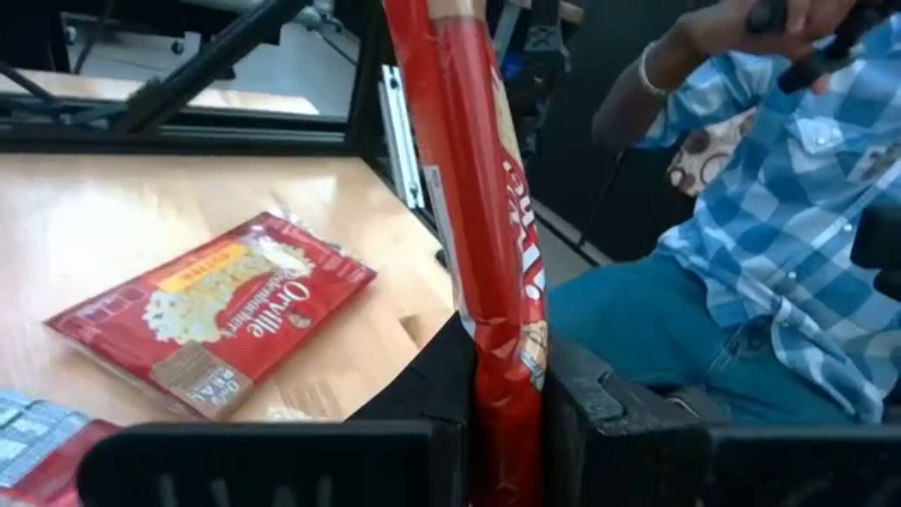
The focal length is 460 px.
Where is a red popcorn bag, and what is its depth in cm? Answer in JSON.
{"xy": [194, 328], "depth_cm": 24.3}
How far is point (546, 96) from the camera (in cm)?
63.3
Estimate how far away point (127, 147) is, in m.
0.383
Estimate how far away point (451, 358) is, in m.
0.079
